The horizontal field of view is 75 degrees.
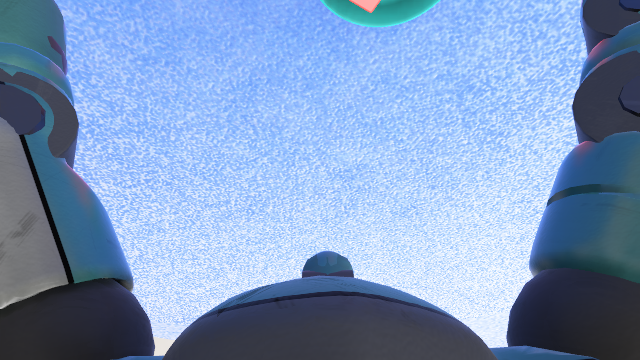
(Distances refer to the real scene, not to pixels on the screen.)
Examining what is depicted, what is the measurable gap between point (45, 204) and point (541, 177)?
1.904 feet

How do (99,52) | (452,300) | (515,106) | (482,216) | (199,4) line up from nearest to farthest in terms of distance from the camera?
1. (199,4)
2. (99,52)
3. (515,106)
4. (482,216)
5. (452,300)

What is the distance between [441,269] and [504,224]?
0.149 m

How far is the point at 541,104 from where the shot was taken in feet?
1.475

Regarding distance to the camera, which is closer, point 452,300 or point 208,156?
point 208,156

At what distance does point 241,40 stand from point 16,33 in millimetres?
325

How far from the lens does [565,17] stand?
0.375 metres

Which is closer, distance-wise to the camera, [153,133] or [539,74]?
[539,74]

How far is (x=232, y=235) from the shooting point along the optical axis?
0.632 m

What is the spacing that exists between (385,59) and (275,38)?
4.22 inches

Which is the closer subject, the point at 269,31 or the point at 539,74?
the point at 269,31

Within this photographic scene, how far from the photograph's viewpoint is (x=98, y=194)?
1.818ft

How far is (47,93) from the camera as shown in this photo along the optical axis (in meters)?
0.074

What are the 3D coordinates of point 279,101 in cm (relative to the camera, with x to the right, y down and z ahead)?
(-4.3, -8.3, 44.1)

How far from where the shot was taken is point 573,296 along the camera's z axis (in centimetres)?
5.6

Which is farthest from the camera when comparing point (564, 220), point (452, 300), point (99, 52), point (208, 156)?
point (452, 300)

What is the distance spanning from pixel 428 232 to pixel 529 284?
0.589 metres

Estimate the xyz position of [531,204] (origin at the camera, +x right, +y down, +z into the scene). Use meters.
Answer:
(0.296, 0.034, 0.584)

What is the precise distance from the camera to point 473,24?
37.8 centimetres

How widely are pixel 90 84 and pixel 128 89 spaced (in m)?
0.037

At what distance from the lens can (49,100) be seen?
0.240 ft

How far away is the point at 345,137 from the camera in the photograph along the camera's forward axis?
0.482 m

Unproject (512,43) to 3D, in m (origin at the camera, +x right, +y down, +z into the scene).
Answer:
(0.181, -0.129, 0.394)
